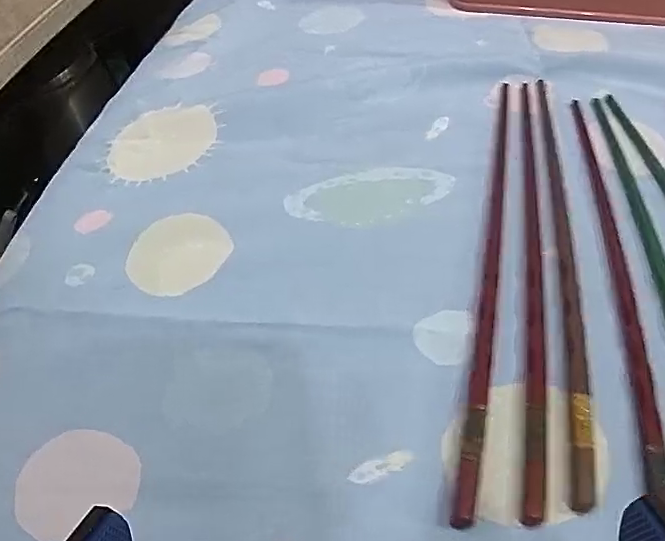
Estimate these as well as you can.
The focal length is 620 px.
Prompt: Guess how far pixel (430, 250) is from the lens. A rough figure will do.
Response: About 24 centimetres

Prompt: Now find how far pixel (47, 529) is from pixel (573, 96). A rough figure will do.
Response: About 32 centimetres

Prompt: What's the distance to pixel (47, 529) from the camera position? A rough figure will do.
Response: About 18 centimetres

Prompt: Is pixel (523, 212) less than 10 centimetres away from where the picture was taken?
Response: No

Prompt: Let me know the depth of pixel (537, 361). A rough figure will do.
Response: About 20 centimetres

